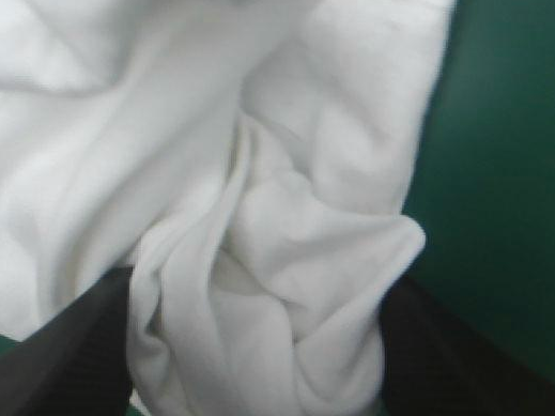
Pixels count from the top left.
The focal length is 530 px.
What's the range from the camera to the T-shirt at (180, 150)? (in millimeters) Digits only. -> 112
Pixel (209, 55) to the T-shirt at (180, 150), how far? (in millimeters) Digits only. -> 21
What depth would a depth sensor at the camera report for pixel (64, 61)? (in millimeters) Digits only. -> 112
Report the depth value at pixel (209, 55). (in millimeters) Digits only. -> 105
